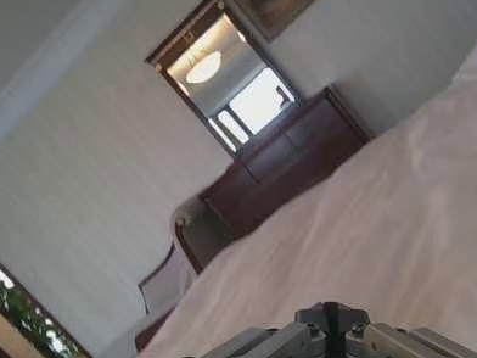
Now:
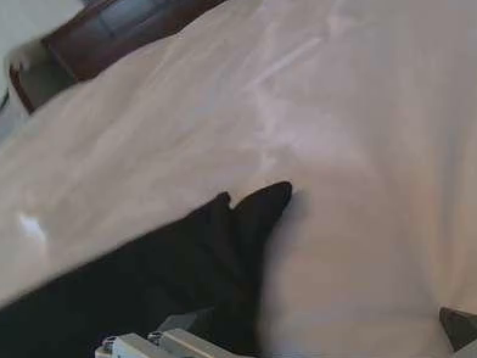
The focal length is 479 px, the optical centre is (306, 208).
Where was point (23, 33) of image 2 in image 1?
[185, 190]
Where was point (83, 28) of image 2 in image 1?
[233, 180]
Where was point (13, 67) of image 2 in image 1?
[178, 223]
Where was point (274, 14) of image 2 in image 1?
[433, 179]
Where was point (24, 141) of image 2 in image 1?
[188, 314]
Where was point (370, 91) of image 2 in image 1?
out of view
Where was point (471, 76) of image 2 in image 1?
out of view
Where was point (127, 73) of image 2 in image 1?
[278, 240]
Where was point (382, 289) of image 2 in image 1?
out of view
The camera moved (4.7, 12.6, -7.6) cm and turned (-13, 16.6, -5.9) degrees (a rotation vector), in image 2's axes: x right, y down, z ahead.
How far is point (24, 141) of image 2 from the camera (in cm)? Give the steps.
In image 1: (188, 314)
Lens distortion: small
Without the rotation = (188, 314) rotated by (13, -16.6, 5.9) degrees = (23, 188)
Disparity in y = 188 - 141 = 47 px
Pixels from centre = 188 - 208 = -20 px
Depth = (focal length · move down - pixels from centre · move ahead) / disparity = (479 · 12.6 - (-20) · (-7.6)) / 47 = (6035.4 - 152) / 47 = 5883.4 / 47 = 125.2 cm
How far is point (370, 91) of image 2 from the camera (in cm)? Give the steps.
In image 1: out of view, so can't triangulate
Depth by eye ≈ 35.1 cm
